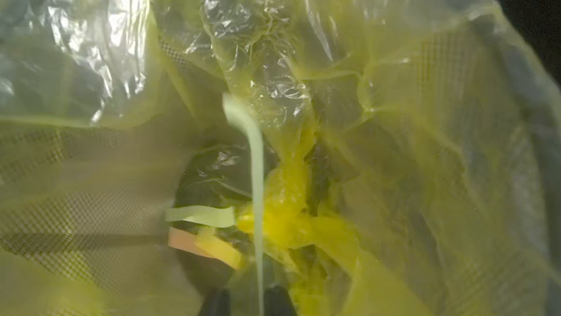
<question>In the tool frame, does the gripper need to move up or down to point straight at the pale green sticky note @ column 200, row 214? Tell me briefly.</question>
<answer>You'd move down.</answer>
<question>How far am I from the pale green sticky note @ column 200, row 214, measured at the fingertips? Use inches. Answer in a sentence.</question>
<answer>Measured from the fingertips, the pale green sticky note @ column 200, row 214 is 9.7 inches away.</answer>
